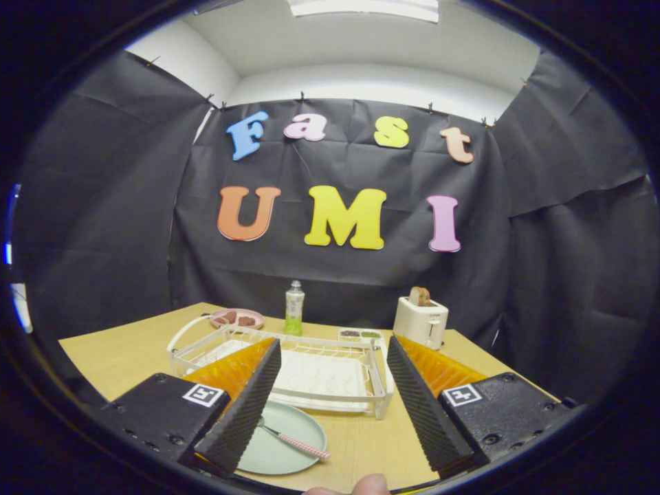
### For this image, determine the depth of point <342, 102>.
0.997 m

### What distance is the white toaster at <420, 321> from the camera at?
0.558 m

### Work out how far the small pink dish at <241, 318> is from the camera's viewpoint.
0.768 m

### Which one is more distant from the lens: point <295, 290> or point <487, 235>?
point <487, 235>

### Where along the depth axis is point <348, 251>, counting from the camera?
0.935 m

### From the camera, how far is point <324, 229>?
0.953 m

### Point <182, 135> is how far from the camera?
0.883 m

